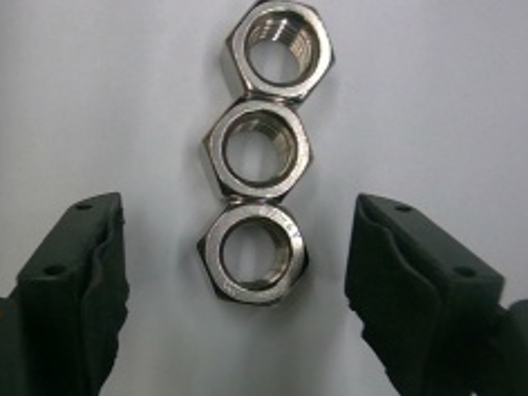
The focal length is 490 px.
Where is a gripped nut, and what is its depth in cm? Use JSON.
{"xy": [253, 115], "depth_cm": 10.6}
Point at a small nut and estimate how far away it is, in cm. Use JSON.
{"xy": [283, 21], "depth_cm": 10.6}
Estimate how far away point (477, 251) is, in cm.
11.9
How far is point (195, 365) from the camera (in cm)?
11.4
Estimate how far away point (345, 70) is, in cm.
11.5
